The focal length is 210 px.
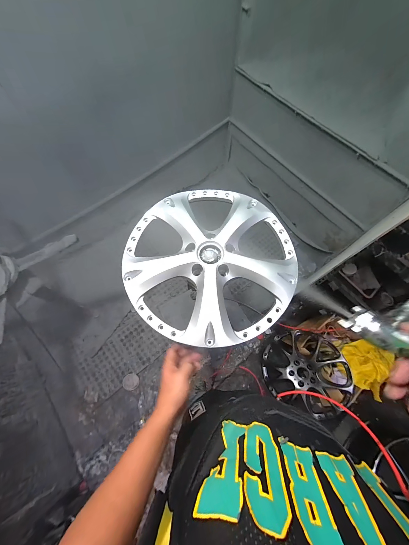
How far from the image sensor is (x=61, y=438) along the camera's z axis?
107.6 cm

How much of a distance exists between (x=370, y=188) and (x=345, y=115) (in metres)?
0.61

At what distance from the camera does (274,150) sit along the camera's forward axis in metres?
1.50

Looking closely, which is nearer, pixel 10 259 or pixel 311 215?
pixel 10 259

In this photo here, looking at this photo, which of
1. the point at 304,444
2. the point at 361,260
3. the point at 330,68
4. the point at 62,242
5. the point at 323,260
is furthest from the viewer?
the point at 323,260

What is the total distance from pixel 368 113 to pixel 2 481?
245.6 centimetres

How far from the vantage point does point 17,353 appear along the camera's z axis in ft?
4.36

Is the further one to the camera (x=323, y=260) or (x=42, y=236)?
(x=323, y=260)

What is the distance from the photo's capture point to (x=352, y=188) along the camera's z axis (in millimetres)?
1153

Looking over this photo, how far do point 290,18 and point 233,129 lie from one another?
63.3cm

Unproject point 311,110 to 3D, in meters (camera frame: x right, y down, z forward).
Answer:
(0.729, -1.101, 1.401)

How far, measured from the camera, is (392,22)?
3.255 ft

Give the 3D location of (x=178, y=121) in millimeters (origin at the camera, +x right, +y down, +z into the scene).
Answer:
(-211, -1224, 1674)

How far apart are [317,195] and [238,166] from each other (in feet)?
2.86

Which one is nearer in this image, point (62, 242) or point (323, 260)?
point (62, 242)

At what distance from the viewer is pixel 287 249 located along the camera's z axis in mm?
582

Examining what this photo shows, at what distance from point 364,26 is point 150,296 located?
1952 mm

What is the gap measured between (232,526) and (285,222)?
187.3 cm

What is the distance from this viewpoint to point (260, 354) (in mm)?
1372

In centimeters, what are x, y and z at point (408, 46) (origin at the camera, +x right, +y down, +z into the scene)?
(98.0, -108.5, 98.5)

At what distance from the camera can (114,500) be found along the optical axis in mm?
319

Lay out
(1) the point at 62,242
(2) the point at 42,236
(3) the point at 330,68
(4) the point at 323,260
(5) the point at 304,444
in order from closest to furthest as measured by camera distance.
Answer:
(5) the point at 304,444
(1) the point at 62,242
(3) the point at 330,68
(2) the point at 42,236
(4) the point at 323,260

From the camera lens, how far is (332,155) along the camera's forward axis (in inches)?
45.65
